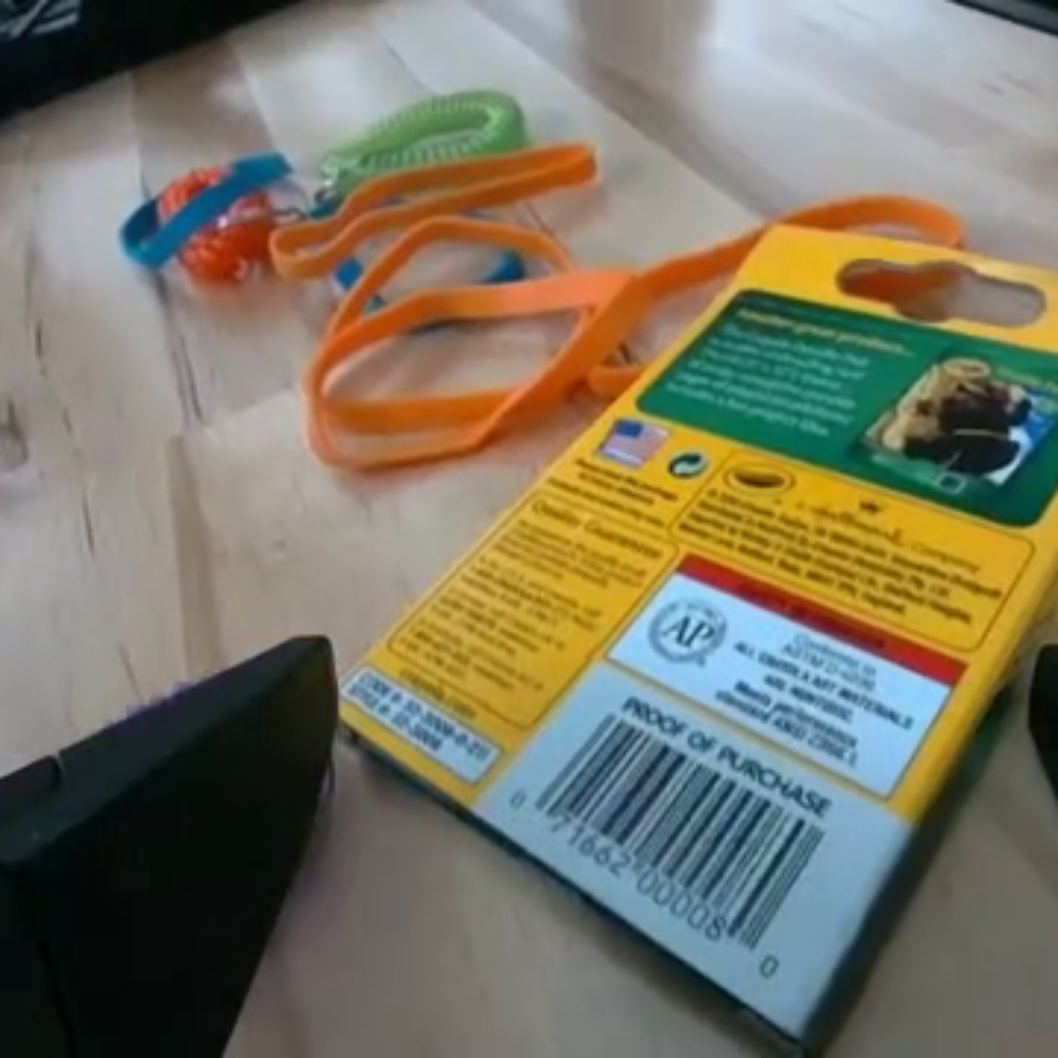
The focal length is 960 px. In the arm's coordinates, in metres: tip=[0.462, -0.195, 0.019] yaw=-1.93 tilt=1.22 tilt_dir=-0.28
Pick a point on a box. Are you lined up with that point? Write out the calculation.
Box: at (686, 686)
Where the gripper would land if it went straight down: (690, 702)
Error right in the image ≈ 0.001 m
Error up in the image ≈ -0.003 m
Image right, in the arm's axes = (cos(yaw), sin(yaw)) = (cos(-1.93), sin(-1.93)) = (-0.352, -0.936)
Image up, in the arm's axes = (-sin(yaw), cos(yaw)) = (0.936, -0.352)
Move = error right * image right + error up * image up = 0.001 * (-0.352, -0.936) + (-0.003) * (0.936, -0.352) = (-0.003, 0.000) m
Target = tip + move = (0.462, -0.195) + (-0.003, 0.000) = (0.459, -0.195) m
Distance to move = sqrt((-0.003)^2 + 0.000^2) = 0.003 m
Lined up (within 0.02 m)? 0.003 < 0.02, so yes
